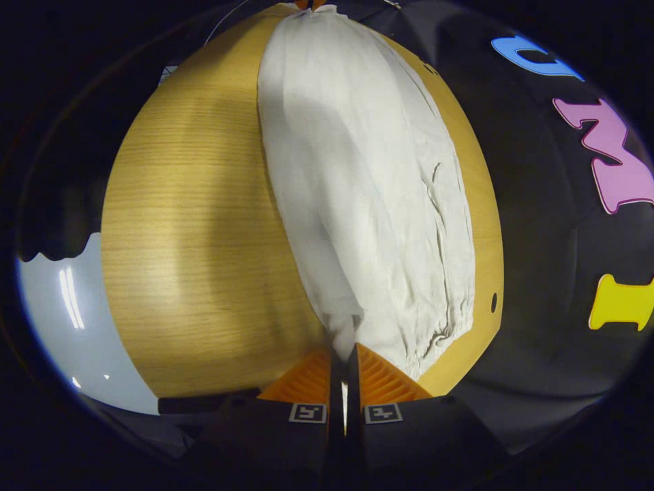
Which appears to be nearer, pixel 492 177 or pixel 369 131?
pixel 369 131

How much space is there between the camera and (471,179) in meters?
0.38

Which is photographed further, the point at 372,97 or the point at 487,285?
the point at 487,285

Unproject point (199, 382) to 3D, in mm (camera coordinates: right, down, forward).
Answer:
(-79, 92, 90)

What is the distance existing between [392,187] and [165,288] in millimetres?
202

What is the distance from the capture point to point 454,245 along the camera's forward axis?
10.41 inches

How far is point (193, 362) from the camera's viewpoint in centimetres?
9.2

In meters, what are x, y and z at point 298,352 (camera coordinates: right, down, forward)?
(-0.021, 0.082, 0.131)

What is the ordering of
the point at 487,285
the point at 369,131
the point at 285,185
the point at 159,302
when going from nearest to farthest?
1. the point at 159,302
2. the point at 285,185
3. the point at 369,131
4. the point at 487,285

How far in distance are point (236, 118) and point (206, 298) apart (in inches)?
5.36

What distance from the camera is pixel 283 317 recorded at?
0.427 ft

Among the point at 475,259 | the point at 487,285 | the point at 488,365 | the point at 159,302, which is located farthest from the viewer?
the point at 488,365

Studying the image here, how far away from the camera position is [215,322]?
4.16 inches

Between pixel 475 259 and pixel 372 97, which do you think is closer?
pixel 372 97

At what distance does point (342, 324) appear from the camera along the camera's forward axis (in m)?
0.14

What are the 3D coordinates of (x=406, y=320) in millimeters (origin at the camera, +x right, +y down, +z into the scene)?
(73, 78, 182)

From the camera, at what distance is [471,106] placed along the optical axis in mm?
470

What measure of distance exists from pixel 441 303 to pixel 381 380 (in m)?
0.18

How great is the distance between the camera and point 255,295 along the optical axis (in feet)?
0.40

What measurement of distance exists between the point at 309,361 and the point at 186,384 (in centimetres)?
8.3

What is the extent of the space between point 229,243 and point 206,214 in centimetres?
2.4

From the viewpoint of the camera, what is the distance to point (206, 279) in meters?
0.11

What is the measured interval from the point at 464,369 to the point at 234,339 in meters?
0.44
